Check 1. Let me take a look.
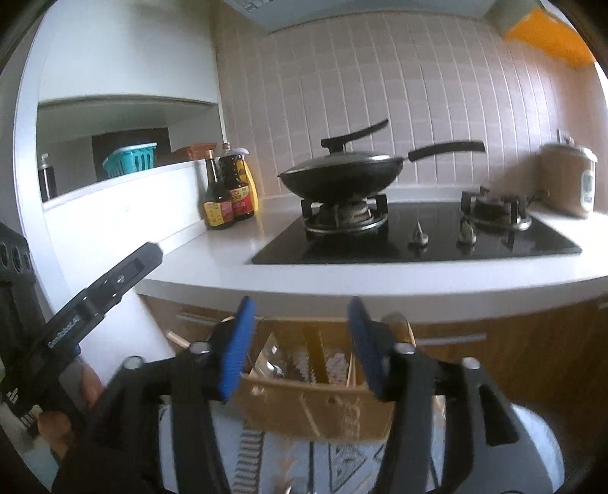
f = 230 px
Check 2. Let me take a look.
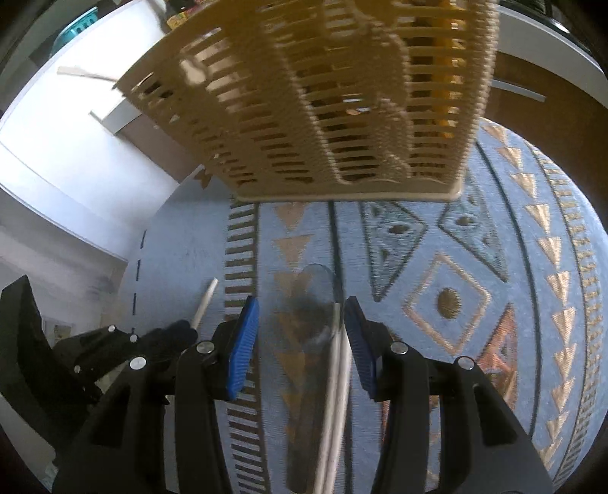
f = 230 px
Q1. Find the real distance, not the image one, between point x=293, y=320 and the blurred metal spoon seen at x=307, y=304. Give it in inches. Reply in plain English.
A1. Straight-line distance, point x=293, y=320 to the blurred metal spoon seen at x=307, y=304: 0.6 inches.

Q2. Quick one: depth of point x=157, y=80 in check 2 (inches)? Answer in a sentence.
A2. In camera coordinates, point x=157, y=80 in check 2 has a depth of 2.9 inches.

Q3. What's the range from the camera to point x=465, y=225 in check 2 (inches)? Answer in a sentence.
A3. The depth at point x=465, y=225 in check 2 is 4.9 inches.

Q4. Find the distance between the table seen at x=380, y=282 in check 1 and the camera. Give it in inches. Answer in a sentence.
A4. The table seen at x=380, y=282 in check 1 appears at a camera distance of 12.4 inches.

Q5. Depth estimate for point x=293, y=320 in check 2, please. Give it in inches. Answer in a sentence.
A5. The distance between the lens and point x=293, y=320 in check 2 is 5.8 inches.

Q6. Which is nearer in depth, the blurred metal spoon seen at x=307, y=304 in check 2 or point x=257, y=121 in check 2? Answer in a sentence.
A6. The blurred metal spoon seen at x=307, y=304 in check 2 and point x=257, y=121 in check 2 differ in depth, and the closer of them is point x=257, y=121 in check 2.

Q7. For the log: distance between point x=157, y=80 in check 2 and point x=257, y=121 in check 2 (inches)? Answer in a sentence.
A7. The direct distance between point x=157, y=80 in check 2 and point x=257, y=121 in check 2 works out to 2.3 inches.

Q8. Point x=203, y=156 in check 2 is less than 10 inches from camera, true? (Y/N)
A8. Y

